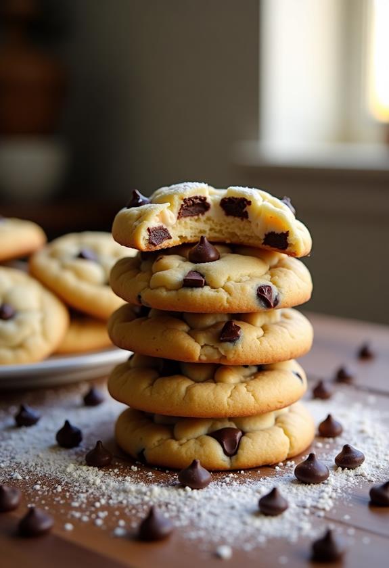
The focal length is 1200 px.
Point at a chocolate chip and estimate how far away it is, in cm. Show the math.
Position in the image: (35, 523)
Edge pixels: (19, 529), (51, 516)
Span in pixels = sqrt((51 - 19)^2 + (529 - 516)^2) = 35 px
Physical span ≈ 1.1 cm
Depth = focal length * physical span / span in pixels = 1200 * 1.1 / 35 = 37.7 cm
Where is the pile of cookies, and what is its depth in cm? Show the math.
Position in the image: (212, 327)
Edge pixels: (208, 185), (214, 467)
Span in pixels = sqrt((214 - 208)^2 + (467 - 185)^2) = 282 px
Physical span ≈ 10.2 cm
Depth = focal length * physical span / span in pixels = 1200 * 10.2 / 282 = 43.4 cm
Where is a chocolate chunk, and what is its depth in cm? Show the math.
Position in the image: (311, 470)
Edge pixels: (294, 469), (329, 472)
Span in pixels = sqrt((329 - 294)^2 + (472 - 469)^2) = 35 px
Physical span ≈ 1.2 cm
Depth = focal length * physical span / span in pixels = 1200 * 1.2 / 35 = 41.1 cm
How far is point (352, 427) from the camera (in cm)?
47.4
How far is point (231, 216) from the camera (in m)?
0.440
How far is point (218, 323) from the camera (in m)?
0.431
